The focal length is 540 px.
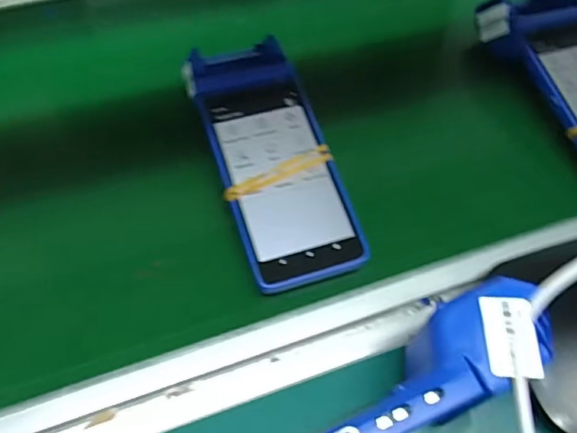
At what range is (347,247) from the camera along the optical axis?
36.9 cm

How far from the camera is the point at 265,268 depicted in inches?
14.10

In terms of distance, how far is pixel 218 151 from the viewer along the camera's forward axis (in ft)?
1.28

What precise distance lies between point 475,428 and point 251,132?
24.8cm

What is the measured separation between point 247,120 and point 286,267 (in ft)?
0.40

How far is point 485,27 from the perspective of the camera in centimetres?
50.3

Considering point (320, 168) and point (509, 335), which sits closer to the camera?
point (509, 335)

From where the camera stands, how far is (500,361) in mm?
262

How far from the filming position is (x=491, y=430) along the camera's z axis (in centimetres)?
31.6

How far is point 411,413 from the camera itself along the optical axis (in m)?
0.25

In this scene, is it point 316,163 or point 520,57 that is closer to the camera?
point 316,163

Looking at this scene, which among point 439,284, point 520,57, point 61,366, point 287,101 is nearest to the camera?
point 439,284

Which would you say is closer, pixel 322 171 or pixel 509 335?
pixel 509 335

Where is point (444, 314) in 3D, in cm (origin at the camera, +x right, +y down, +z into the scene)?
(8.2, 5.1, 28.2)

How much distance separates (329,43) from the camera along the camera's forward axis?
2.569ft

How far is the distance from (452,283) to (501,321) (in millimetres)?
87

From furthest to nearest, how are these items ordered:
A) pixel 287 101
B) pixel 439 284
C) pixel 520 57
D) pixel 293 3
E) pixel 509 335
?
pixel 293 3 > pixel 520 57 > pixel 287 101 > pixel 439 284 > pixel 509 335

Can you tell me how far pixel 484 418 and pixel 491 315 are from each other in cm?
8.6

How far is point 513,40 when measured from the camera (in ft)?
1.55

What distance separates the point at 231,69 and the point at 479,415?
30.3 cm

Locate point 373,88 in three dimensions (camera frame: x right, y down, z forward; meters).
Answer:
(0.128, -0.193, 0.812)

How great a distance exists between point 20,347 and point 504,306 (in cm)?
54.6

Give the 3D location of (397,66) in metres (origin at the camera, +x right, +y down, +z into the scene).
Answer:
(0.164, -0.224, 0.804)
